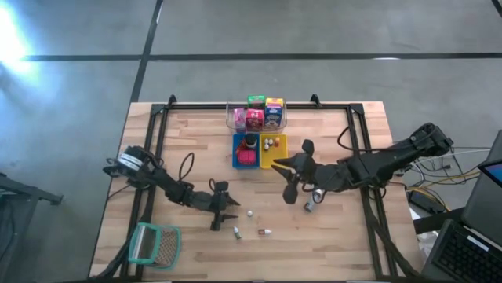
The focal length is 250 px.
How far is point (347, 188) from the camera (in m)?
0.68
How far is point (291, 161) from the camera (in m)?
0.72
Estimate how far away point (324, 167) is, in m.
0.60
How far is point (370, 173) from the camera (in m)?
0.63
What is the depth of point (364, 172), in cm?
63.2
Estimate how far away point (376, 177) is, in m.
0.89
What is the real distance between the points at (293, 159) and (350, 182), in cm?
16.5
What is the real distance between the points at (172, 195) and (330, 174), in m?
0.53
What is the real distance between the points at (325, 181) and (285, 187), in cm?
12.2
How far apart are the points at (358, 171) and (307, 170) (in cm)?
12.5
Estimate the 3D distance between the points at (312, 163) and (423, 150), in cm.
28.2
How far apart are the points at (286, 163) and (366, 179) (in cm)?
21.9
